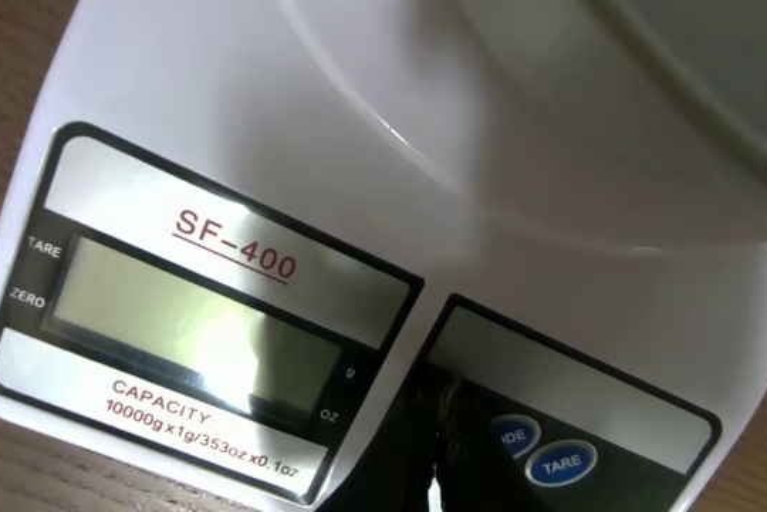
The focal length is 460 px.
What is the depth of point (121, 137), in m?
0.078
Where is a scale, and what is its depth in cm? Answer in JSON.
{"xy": [341, 219], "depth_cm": 8.4}
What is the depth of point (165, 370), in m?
0.088
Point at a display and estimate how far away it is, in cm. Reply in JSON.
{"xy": [127, 303], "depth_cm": 8.5}
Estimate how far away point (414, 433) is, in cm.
7.9
